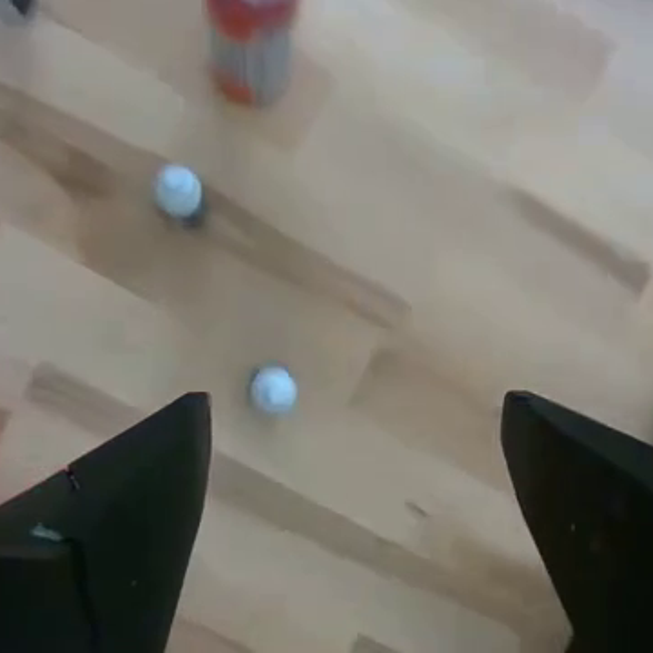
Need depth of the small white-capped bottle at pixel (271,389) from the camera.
Approximately 26.2 centimeters

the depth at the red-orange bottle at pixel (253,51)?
Approximately 22.3 centimeters

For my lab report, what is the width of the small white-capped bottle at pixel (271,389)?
Approximately 2.3 centimeters

